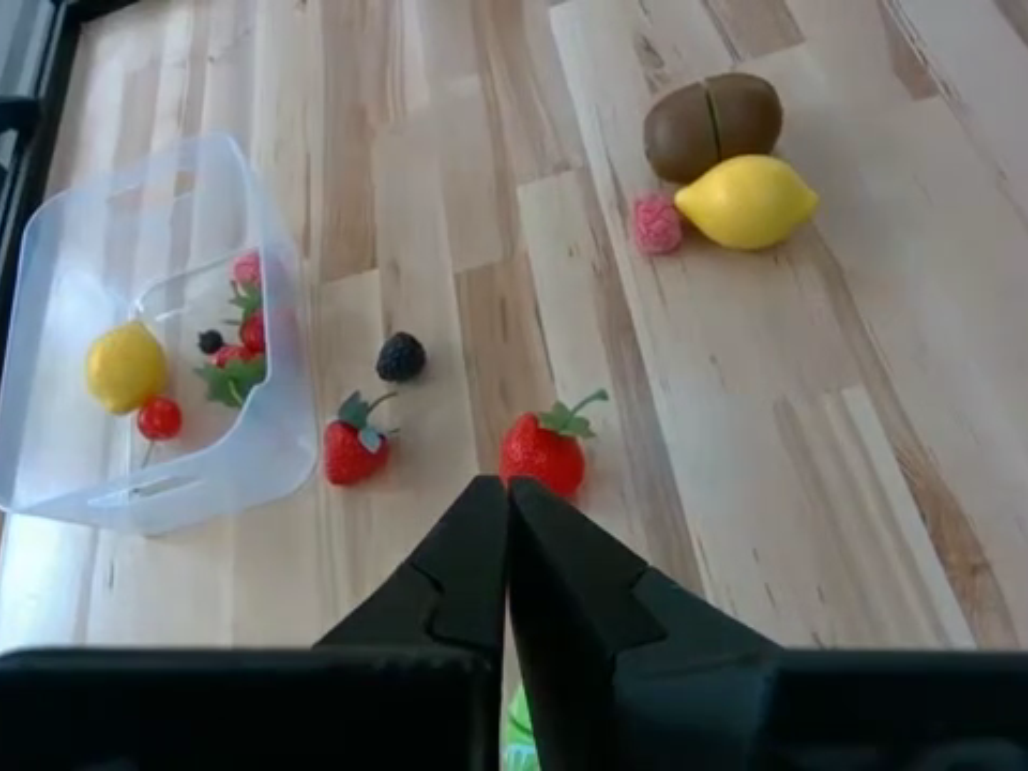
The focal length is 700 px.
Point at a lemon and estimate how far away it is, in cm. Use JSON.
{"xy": [750, 202], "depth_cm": 31.1}
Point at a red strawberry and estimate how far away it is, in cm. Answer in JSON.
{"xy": [354, 442], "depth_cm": 33.5}
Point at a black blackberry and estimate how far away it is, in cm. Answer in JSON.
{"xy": [401, 360], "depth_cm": 35.0}
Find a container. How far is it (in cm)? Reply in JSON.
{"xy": [135, 243], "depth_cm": 47.1}
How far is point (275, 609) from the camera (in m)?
0.328
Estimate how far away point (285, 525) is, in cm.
34.6
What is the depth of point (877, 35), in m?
0.363
